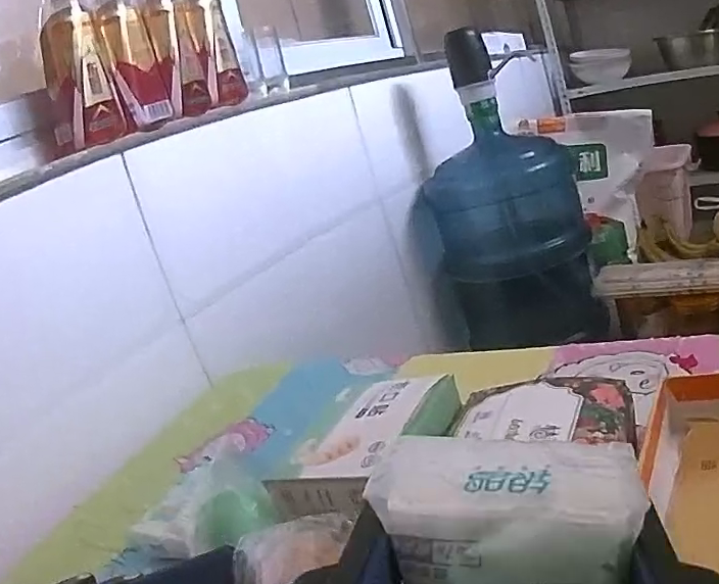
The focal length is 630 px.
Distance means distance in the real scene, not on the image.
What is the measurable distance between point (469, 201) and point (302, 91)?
0.335m

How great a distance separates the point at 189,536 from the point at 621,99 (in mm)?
2020

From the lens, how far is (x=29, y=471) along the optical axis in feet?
1.544

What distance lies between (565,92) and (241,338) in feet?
4.890

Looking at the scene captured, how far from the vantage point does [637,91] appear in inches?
75.06

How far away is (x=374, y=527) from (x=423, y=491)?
0.036ft

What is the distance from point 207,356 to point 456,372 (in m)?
0.311

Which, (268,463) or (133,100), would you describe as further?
(133,100)

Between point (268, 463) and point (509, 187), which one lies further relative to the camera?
point (509, 187)

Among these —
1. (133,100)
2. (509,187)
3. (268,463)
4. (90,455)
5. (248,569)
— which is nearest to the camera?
(248,569)

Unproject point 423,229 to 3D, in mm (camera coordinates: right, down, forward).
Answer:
(108, -108, 1080)

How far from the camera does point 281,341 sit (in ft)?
2.494

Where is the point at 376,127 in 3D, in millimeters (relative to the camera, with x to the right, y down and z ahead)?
(20, -266, 996)

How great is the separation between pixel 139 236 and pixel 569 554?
58.7 cm

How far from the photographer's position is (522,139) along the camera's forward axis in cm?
100.1

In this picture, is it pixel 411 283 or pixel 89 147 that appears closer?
pixel 89 147

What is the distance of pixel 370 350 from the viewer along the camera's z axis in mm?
909

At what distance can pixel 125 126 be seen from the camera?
60.0 centimetres

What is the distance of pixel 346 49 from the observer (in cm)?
111.4

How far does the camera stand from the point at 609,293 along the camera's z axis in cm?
98.2

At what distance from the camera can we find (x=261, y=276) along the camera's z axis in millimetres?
749

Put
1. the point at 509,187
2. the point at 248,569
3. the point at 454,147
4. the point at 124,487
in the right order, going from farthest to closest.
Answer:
the point at 454,147 → the point at 509,187 → the point at 124,487 → the point at 248,569

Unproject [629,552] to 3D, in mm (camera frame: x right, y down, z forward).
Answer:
(44, 44, 91)
